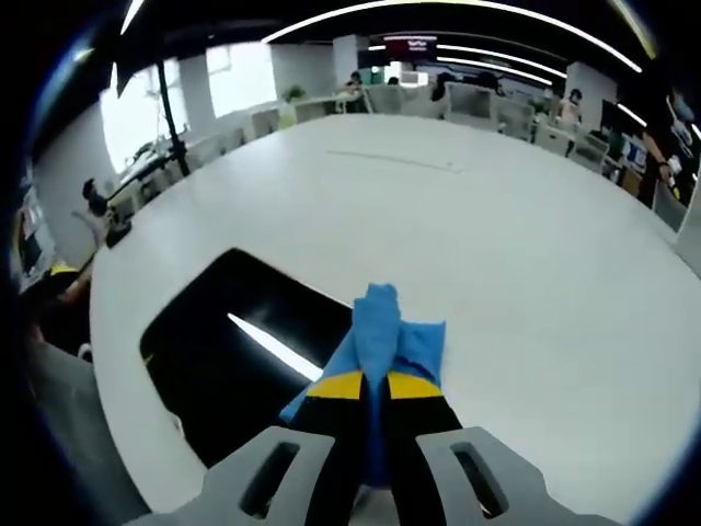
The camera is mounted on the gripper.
Tell me: the spot at pixel (234, 143) or the blue cloth at (380, 334), which is nearer the camera?
=> the blue cloth at (380, 334)
The spot at pixel (439, 199) is how far from the camera? No need to be exact. Write numbers in words.
=> two hundred eighty-four millimetres
Find the distance between the spot at pixel (439, 199) and the blue cloth at (380, 334). No need to be exact. Write numbers in words.
=> two hundred twenty-eight millimetres
How far does the spot at pixel (505, 196) sit from the spot at pixel (255, 170)? No need to be exact. Write numbers in words.
=> four hundred eighty-one millimetres
what depth is the spot at pixel (255, 170) at
No need to be exact. Write numbers in words.
=> four hundred thirty-two millimetres
please estimate depth for the spot at pixel (449, 301)
No need to be exact. Write numbers in words.
=> one hundred seventy-two millimetres
